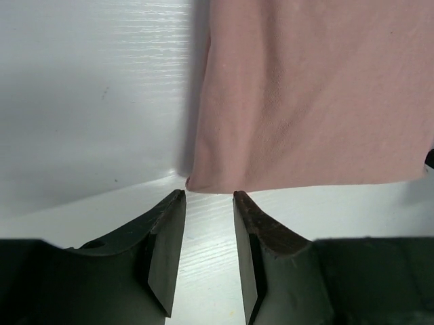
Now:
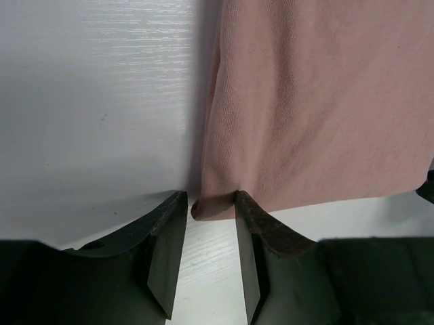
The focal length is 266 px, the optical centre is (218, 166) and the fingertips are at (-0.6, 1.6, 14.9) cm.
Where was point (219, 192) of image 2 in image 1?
[211, 168]
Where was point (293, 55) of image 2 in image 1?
[279, 36]
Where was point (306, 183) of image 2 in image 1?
[299, 164]
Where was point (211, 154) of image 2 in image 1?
[203, 127]
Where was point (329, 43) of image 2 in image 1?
[316, 25]
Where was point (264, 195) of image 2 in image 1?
[255, 172]
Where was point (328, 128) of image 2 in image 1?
[320, 111]
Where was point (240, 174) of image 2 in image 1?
[231, 149]
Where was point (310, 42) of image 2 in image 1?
[296, 24]
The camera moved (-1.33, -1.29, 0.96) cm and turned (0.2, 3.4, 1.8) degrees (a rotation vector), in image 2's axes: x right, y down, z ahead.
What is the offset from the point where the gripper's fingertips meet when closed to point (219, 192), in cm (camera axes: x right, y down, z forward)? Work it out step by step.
Match in image 1: (211, 168)
Lens distortion: small
Corrected for the turn = (211, 168) rotated by (-0.2, -3.4, -1.8) degrees = (195, 169)
Disparity in x = 195 - 219 = -24 px
Pixels from centre = 195 - 218 = -23 px
Depth = (focal length * move right - pixels from centre * move ahead) / disparity = (266 * (-1.33) - (-23) * 0.96) / (-24) = (-353.78 - (-22.08)) / (-24) = -331.7 / (-24) = 13.8 cm
Right of the camera = (x - centre x) * depth / focal length = (219 - 218) * 13.8 / 266 = 0.1 cm
Down from the camera = (y - centre y) * depth / focal length = (192 - 166) * 13.8 / 266 = 1.3 cm
From the fingertips = (right, down, depth) - fingertips = (0.1, 1.3, 13.8) - (-0.6, 1.6, 14.9) = (0.7, -0.3, -1.1) cm
Between the fingers? maybe
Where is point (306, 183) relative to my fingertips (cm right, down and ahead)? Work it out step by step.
Match in image 1: (299, 164)
Lens distortion: small
Corrected for the turn = (299, 164) rotated by (-0.2, -3.4, -1.8) degrees = (282, 163)
Disparity in x = 282 - 306 = -24 px
Pixels from centre = 282 - 218 = 64 px
Depth = (focal length * move right - pixels from centre * move ahead) / disparity = (266 * (-1.33) - 64 * 0.96) / (-24) = (-353.78 - 61.44) / (-24) = -415.22 / (-24) = 17.3 cm
Right of the camera = (x - centre x) * depth / focal length = (306 - 218) * 17.3 / 266 = 5.7 cm
Down from the camera = (y - centre y) * depth / focal length = (183 - 166) * 17.3 / 266 = 1.1 cm
From the fingertips = (right, down, depth) - fingertips = (5.7, 1.1, 17.3) - (-0.6, 1.6, 14.9) = (6.3, -0.5, 2.4) cm
Between the fingers? no
